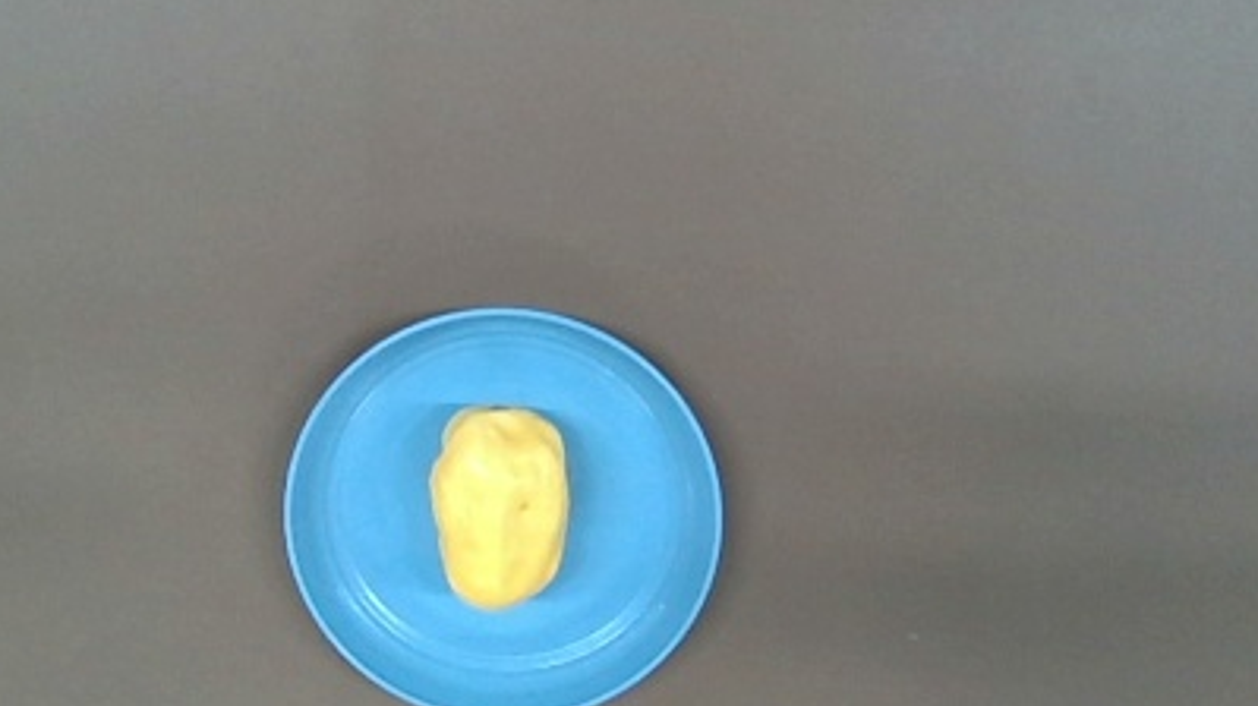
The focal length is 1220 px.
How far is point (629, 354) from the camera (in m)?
0.541
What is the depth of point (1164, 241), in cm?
54.0
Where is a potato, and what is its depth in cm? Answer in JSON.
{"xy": [499, 509], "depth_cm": 51.7}
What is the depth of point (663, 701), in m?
0.589
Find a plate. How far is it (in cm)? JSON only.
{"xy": [345, 531], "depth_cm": 57.0}
